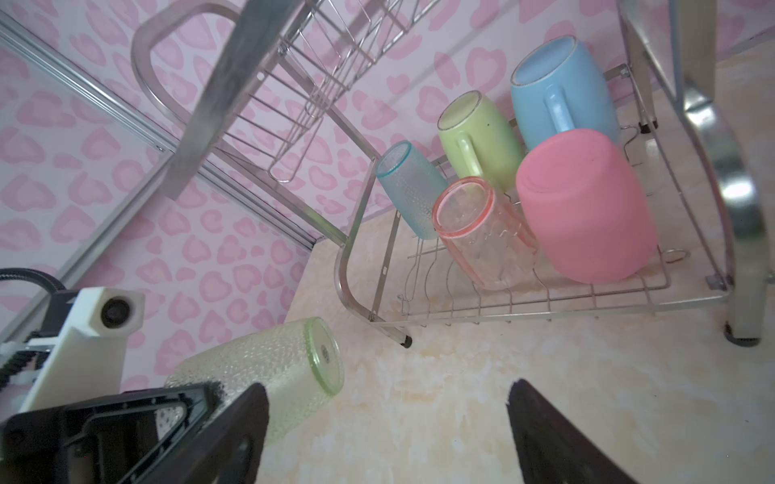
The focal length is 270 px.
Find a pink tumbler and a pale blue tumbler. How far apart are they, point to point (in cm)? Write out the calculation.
Pink tumbler: pixel (582, 199), depth ≈ 17.0 cm
Pale blue tumbler: pixel (413, 182), depth ≈ 33.3 cm
Difference across the image ≈ 10.0 cm
Depth difference = 33.3 - 17.0 = 16.3 cm
Distance = √(difference across the image² + depth difference²) = √(10.0² + 16.3²) = 19.1 cm
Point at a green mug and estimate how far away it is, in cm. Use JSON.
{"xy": [480, 143], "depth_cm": 29.8}
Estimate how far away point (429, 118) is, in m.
0.47
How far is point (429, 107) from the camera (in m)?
0.45
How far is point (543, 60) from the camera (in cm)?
24.8
